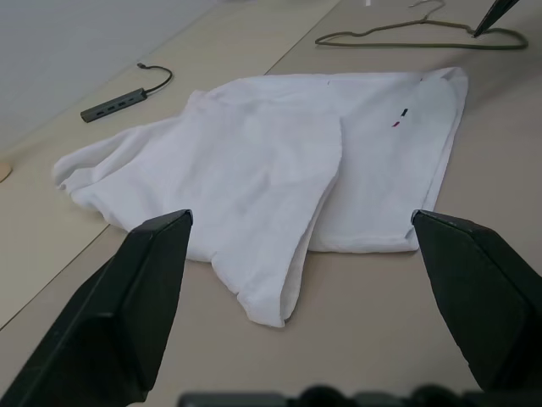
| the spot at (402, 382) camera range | 164 mm |
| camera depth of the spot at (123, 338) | 61 mm |
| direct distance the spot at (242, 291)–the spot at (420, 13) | 522 mm |
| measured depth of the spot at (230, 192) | 313 mm |
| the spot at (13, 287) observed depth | 316 mm |
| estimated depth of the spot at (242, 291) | 223 mm |
